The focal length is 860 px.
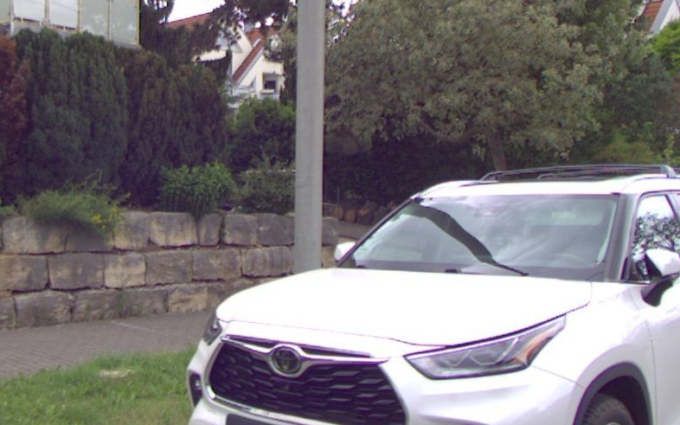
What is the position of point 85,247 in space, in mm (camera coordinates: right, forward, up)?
(-2944, 9625, -406)

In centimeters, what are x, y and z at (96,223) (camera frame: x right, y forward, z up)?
(-275, 946, -13)

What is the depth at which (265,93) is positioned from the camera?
2123 inches

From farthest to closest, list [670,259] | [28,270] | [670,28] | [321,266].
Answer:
[670,28] > [28,270] > [321,266] > [670,259]

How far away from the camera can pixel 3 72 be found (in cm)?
930

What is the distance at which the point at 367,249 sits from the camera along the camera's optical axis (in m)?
5.37

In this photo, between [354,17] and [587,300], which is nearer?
[587,300]

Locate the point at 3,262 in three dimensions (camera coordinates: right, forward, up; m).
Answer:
(-3.59, 8.73, -0.52)

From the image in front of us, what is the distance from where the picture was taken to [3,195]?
9360mm

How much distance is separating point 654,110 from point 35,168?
1932cm

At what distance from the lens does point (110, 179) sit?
1039cm

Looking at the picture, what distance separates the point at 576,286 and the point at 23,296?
6.47 m

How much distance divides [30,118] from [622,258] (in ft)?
22.7

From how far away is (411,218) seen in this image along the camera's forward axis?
562 centimetres

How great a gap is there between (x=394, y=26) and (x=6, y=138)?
17.4 feet

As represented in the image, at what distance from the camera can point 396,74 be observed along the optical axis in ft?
37.9

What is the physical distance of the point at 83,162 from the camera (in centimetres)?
983

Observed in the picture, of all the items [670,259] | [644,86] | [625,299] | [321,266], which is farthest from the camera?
[644,86]

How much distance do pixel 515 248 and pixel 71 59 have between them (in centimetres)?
575

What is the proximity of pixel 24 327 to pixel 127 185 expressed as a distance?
2624 millimetres

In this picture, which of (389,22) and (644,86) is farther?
(644,86)

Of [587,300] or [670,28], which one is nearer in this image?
[587,300]

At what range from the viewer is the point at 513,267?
447 centimetres
